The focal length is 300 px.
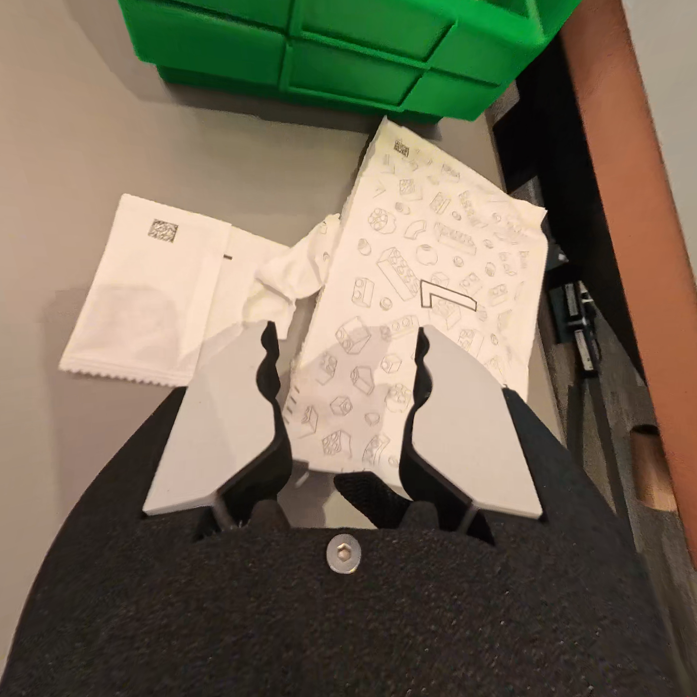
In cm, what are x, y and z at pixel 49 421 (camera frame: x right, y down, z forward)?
(-12.4, 3.0, 12.3)

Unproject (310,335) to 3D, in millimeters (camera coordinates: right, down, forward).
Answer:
(-21, -7, 160)

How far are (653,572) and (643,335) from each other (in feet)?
6.404

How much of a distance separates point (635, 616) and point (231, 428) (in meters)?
0.082

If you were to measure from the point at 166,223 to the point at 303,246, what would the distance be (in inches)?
2.67

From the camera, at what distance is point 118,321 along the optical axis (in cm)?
13.5

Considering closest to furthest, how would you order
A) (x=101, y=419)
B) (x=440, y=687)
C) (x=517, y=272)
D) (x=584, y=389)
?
(x=440, y=687) < (x=101, y=419) < (x=517, y=272) < (x=584, y=389)

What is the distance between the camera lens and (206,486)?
0.063 m

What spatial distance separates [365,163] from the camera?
0.182 metres

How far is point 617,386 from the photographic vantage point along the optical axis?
1.421m

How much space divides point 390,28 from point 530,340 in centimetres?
18.8

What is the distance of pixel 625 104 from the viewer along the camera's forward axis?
18.1 centimetres

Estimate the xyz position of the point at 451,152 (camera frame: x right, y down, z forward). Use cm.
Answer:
(8.1, -15.4, 23.4)

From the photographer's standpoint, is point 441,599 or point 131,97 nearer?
point 441,599

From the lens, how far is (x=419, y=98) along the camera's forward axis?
0.594ft

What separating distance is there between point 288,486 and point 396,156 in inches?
8.16

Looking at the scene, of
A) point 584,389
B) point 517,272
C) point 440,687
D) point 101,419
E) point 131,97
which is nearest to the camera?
point 440,687

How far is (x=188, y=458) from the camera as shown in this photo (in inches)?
2.70

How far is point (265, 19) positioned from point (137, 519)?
0.183 m

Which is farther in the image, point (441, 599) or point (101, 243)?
point (101, 243)

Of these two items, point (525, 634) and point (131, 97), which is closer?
point (525, 634)

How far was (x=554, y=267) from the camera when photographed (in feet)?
4.385

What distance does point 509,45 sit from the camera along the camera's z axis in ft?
0.518
